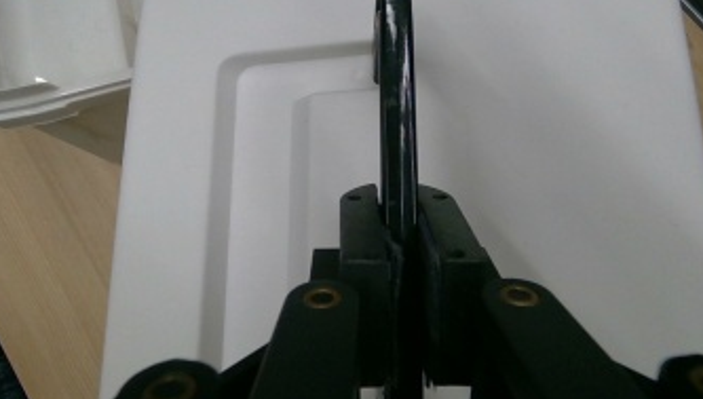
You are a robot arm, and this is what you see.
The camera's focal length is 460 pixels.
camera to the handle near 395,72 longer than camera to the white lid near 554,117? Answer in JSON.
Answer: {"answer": false}
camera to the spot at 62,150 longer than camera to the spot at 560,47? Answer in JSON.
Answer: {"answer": true}
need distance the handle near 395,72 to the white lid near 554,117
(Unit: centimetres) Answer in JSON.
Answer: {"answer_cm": 7.6}
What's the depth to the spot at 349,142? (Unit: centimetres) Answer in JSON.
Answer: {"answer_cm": 15.3}
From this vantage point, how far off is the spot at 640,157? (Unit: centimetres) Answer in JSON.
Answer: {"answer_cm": 13.1}
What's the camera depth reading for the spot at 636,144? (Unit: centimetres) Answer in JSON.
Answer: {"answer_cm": 13.2}
